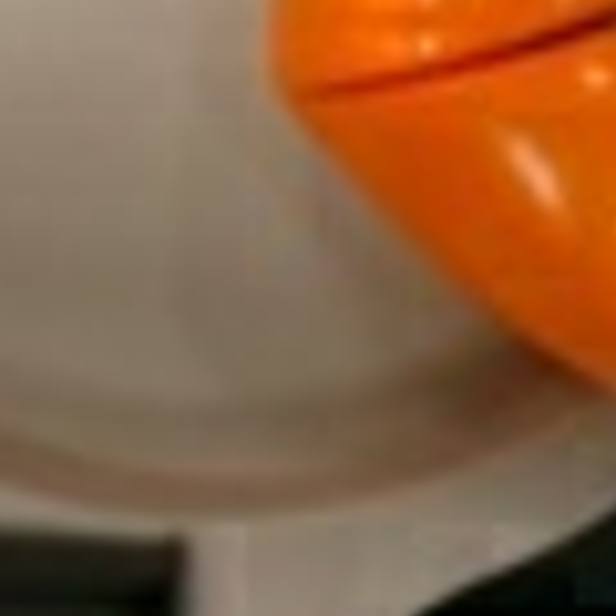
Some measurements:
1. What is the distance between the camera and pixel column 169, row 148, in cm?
14.1 centimeters.
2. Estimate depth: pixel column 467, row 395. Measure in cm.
14.6 centimeters.
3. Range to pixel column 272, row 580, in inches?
5.7 inches.
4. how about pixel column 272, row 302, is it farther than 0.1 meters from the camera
Yes.
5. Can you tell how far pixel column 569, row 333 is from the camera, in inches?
4.7 inches.
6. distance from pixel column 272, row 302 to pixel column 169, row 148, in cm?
1.7 centimeters.
